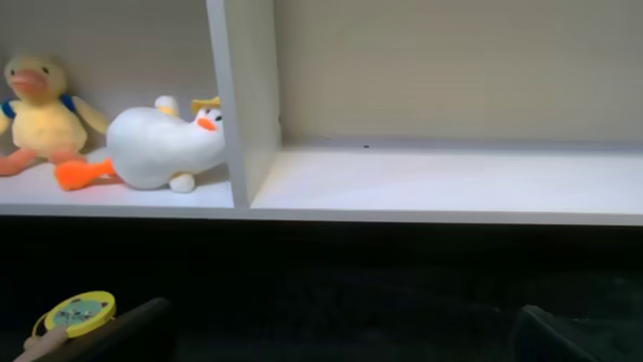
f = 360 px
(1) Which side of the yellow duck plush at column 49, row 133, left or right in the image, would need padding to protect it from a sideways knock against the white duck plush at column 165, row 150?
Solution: Right
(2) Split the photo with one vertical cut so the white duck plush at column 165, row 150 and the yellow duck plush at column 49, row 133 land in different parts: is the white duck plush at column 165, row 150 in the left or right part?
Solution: Right
